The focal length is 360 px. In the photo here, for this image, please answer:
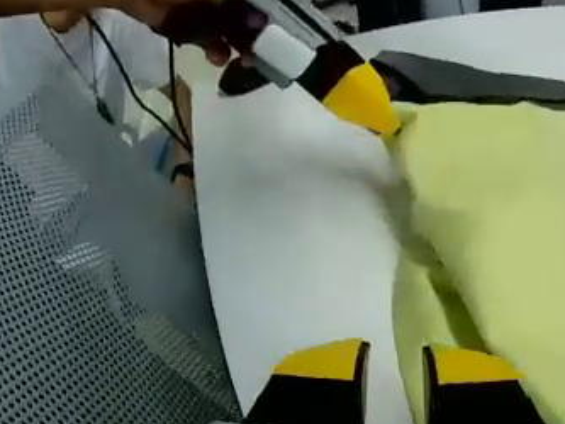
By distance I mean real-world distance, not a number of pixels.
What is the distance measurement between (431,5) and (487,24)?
6.504ft

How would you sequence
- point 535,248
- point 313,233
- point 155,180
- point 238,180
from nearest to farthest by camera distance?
point 535,248
point 313,233
point 155,180
point 238,180

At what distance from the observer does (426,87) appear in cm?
29.5

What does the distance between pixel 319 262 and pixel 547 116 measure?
0.755 ft

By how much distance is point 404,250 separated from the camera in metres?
0.192

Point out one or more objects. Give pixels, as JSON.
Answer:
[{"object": "mesh chair", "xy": [26, 263]}]

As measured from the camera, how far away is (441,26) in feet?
1.542

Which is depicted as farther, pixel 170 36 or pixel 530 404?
pixel 170 36

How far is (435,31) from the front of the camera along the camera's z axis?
1.497ft

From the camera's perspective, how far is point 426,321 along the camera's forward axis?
0.513 ft

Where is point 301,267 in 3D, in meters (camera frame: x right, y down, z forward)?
(0.010, 0.032, 0.205)

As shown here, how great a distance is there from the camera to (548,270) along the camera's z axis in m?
0.149

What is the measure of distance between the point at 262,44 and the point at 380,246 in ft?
0.429

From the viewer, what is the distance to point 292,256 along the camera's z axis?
0.213m

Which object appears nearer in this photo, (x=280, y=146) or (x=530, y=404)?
(x=530, y=404)

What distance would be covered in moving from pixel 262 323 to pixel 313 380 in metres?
0.100

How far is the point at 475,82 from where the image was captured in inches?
11.69

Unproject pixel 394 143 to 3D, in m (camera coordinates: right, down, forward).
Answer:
(0.069, -0.043, 0.212)
